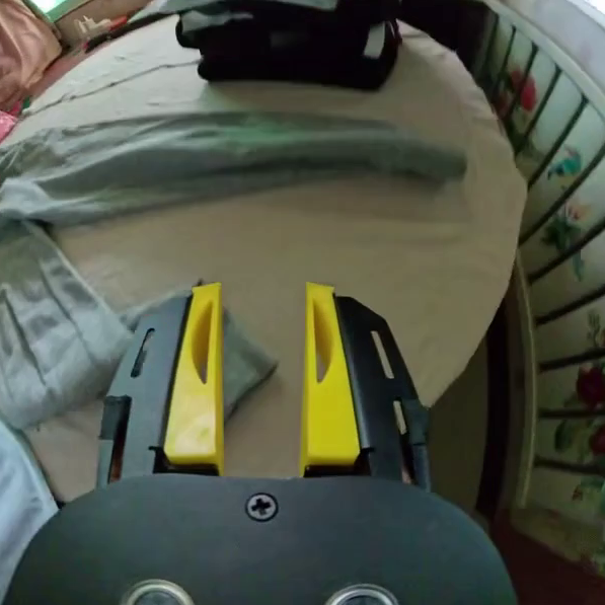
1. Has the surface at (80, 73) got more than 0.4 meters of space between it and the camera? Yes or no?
Yes.
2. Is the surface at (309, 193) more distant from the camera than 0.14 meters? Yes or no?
Yes.
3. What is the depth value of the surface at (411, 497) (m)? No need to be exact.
0.05 meters.
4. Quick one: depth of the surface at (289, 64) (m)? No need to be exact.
0.38 meters.
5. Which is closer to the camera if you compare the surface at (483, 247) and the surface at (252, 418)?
The surface at (252, 418).
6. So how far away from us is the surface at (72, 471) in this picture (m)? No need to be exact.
0.24 meters.
